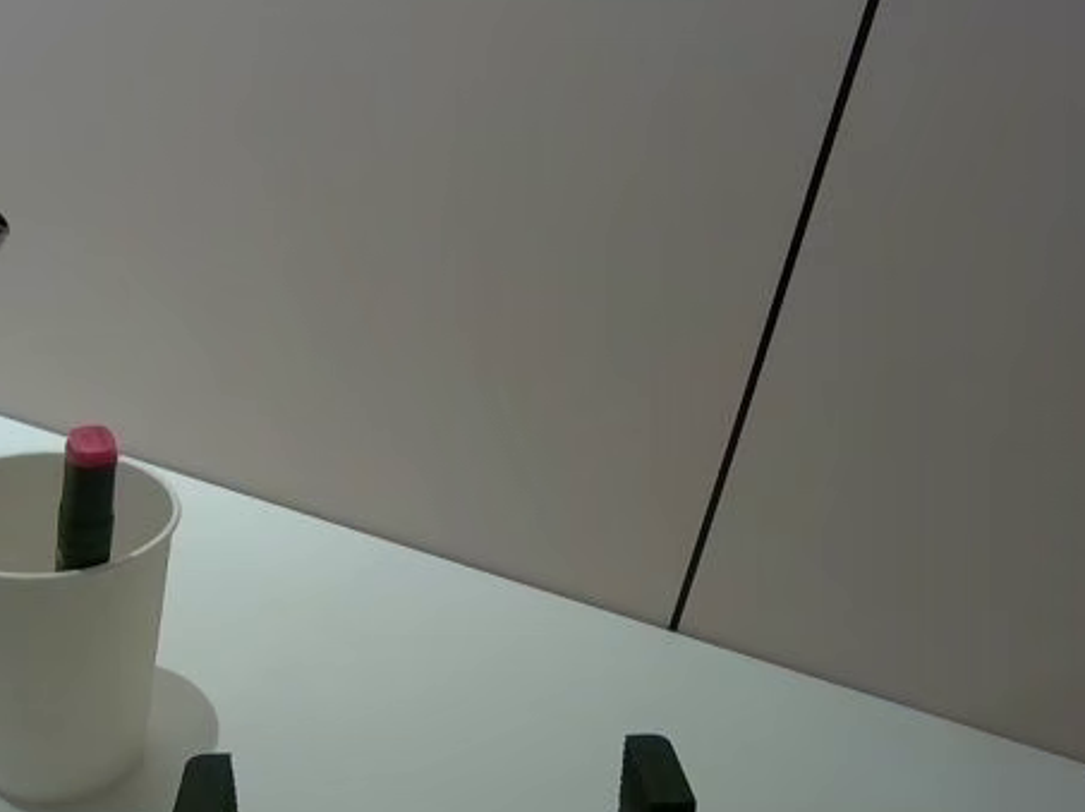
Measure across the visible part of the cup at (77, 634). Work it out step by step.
True size ≈ 12.6 cm
Endpoints: (23, 456), (121, 774)
Size in the image = √((121 − 23)² + (774 − 456)²) = 333 px
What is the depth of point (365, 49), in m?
0.44
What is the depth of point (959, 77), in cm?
35.0
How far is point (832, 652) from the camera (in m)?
0.47
